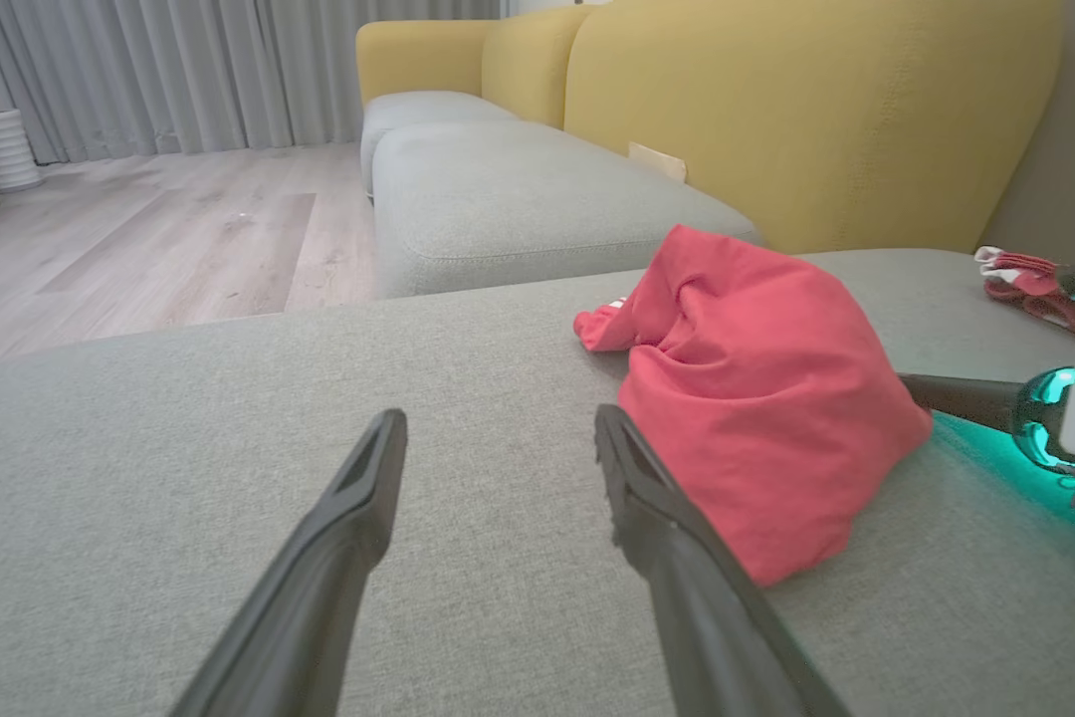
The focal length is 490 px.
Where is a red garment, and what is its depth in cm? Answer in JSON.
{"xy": [764, 399], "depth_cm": 18.9}
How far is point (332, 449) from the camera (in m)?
0.256
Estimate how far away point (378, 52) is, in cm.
245.3
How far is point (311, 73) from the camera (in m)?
3.154
